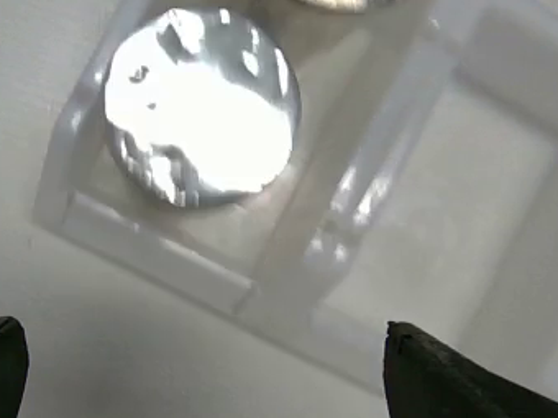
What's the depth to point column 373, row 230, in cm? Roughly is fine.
34 centimeters
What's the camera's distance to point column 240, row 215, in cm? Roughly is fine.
33 centimeters
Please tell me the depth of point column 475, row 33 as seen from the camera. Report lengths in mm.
269 millimeters
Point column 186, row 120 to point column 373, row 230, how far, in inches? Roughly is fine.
7 inches
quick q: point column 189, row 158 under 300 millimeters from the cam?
yes
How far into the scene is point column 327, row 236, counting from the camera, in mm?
262 millimeters
